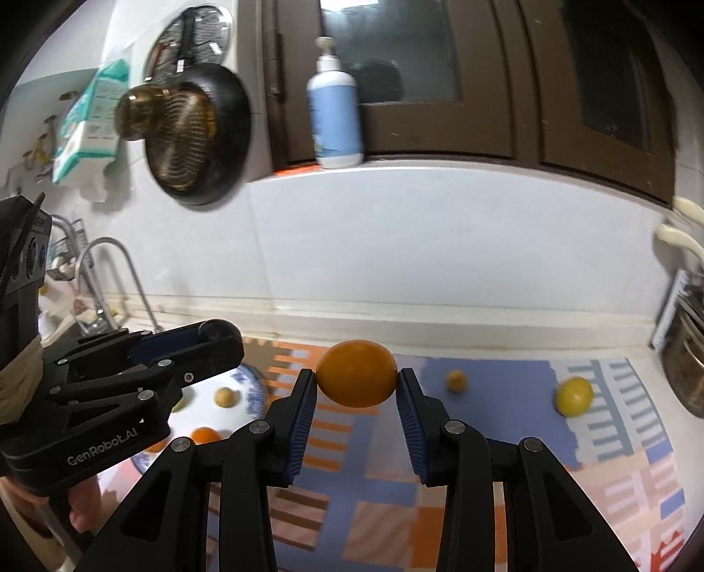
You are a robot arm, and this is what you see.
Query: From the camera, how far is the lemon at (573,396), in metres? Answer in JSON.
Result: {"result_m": 0.220}
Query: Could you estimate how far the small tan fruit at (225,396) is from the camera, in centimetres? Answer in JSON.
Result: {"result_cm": 29.8}
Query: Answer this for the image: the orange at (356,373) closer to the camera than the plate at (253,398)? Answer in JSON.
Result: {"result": true}
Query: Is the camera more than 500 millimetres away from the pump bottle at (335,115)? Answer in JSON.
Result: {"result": false}
